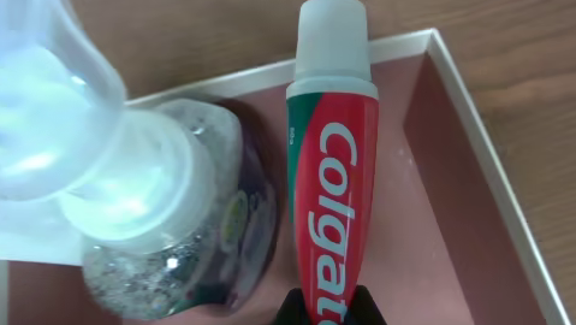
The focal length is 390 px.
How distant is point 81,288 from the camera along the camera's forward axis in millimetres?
190

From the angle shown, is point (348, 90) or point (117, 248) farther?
point (117, 248)

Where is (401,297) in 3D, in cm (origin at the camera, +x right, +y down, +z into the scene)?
(6.2, 7.4, 20.7)

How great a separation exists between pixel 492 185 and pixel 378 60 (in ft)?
0.234

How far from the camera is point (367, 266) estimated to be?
0.705ft

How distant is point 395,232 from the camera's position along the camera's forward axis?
0.220 metres

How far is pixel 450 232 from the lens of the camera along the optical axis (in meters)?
0.201

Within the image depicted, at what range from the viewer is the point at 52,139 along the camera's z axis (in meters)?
0.085

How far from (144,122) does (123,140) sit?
1.4cm

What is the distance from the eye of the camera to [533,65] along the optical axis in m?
0.247

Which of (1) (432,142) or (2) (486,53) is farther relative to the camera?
(2) (486,53)

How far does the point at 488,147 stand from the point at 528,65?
0.152m

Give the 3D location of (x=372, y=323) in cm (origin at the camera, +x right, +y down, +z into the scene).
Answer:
(1.6, 3.0, 7.2)

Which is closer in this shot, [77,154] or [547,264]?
[77,154]

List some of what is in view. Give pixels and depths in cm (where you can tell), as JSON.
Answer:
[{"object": "toothpaste tube", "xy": [334, 194], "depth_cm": 7.8}, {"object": "clear-capped bottle", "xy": [172, 230]}]

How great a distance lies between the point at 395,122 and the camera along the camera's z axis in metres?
0.232

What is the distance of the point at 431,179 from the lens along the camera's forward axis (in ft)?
0.697

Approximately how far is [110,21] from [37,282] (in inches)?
8.32
